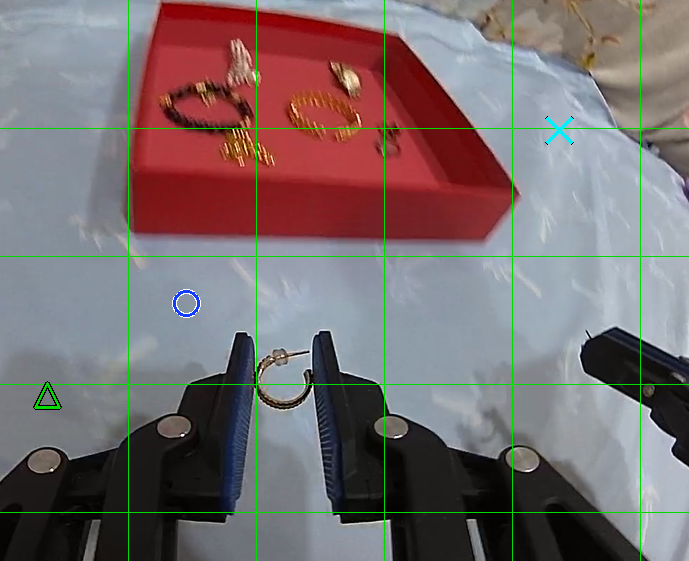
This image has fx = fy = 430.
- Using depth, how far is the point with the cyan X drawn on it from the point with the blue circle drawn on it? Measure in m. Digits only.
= 0.477
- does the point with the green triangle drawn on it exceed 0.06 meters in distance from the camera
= Yes
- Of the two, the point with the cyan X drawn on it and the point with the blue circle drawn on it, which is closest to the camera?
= point with the blue circle drawn on it
